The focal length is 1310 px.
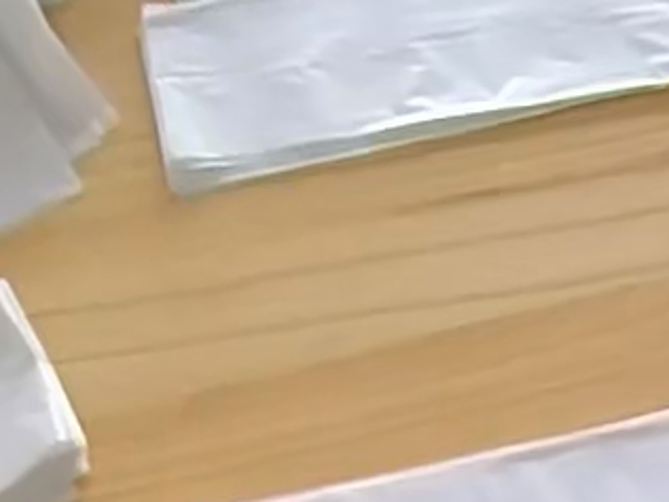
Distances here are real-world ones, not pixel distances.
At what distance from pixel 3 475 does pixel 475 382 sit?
0.173 metres

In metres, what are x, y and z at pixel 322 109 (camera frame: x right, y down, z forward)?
(-0.004, -0.057, 0.535)

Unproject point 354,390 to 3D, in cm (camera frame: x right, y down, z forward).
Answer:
(0.8, 5.3, 49.6)

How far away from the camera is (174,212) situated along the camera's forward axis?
1.692 feet

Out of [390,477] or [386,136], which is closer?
[390,477]

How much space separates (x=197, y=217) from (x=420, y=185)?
0.088m

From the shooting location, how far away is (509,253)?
1.667 ft

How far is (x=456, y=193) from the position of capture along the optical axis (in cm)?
51.8

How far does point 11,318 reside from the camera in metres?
0.483

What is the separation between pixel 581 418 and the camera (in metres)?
0.483

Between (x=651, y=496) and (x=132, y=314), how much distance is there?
0.662ft

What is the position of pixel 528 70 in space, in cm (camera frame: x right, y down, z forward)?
(7.9, -7.3, 53.3)

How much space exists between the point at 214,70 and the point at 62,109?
6.2 cm

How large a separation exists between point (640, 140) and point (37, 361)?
0.247 metres

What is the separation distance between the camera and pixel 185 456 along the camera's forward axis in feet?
1.588

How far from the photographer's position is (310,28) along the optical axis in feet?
1.806

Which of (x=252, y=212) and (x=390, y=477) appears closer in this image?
(x=390, y=477)

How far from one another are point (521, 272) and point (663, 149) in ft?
0.254

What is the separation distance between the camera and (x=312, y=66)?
21.37 inches

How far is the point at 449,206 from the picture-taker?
1.693 feet
